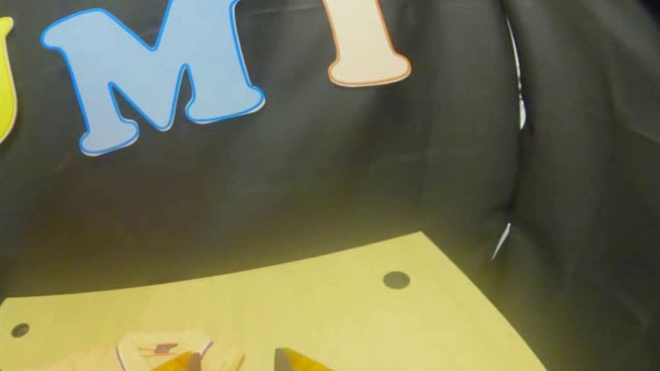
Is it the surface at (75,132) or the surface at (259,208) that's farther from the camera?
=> the surface at (259,208)
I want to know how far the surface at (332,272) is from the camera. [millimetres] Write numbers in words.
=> six hundred forty-four millimetres
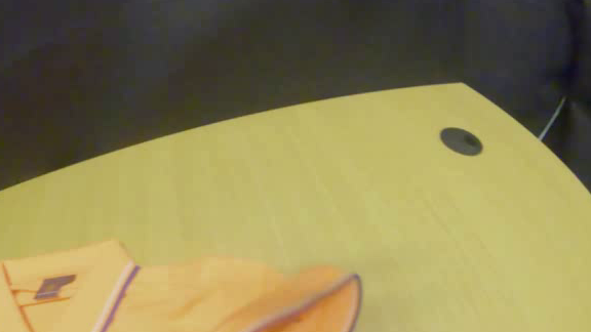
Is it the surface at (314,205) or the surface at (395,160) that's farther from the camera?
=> the surface at (395,160)
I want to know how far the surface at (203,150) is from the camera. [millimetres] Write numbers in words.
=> three hundred ninety-three millimetres
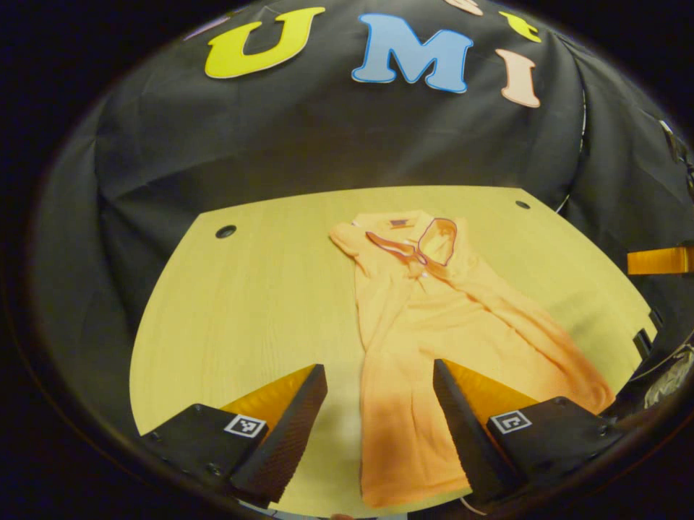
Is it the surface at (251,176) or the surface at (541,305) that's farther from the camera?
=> the surface at (251,176)
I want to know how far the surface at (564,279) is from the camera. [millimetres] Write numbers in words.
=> three hundred twenty-nine millimetres
